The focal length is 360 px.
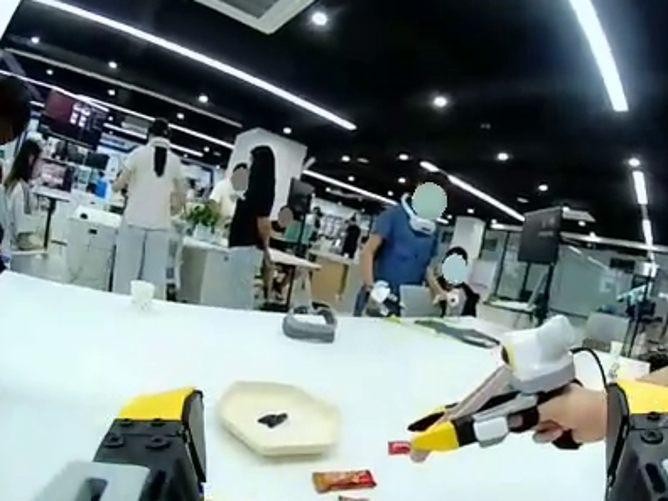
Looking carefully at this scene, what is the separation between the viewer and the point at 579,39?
1.767 m

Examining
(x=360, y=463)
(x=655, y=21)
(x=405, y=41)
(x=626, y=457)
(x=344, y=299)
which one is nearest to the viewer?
(x=626, y=457)

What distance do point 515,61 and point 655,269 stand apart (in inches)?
177.58

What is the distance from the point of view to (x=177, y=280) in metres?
2.673

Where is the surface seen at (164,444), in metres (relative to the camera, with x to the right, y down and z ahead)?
(-0.048, 0.052, 0.078)

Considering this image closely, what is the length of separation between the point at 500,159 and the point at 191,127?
5173mm

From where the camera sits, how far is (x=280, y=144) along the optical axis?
18.954 ft

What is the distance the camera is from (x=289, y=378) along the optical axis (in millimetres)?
751

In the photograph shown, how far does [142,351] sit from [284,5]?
231.7 cm

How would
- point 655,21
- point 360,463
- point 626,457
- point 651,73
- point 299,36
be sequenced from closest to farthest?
point 626,457, point 360,463, point 655,21, point 651,73, point 299,36

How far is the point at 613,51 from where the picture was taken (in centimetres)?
144.9

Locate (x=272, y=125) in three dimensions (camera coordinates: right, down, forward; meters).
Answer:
(-1.100, -2.080, 5.766)

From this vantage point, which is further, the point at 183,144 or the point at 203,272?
the point at 183,144

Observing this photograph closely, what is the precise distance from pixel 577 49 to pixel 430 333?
7.647 ft

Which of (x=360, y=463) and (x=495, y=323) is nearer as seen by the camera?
(x=360, y=463)

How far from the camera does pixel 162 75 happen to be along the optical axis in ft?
14.741

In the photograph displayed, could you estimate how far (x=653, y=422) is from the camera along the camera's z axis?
57mm

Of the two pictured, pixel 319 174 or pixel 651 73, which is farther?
pixel 319 174

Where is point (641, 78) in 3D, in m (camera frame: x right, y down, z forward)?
(2.351, -1.339, 1.759)

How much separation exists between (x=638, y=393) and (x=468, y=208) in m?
5.640

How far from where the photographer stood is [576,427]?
0.276m

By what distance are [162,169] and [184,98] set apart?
3.833m

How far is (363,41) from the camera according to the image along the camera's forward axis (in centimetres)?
276.6
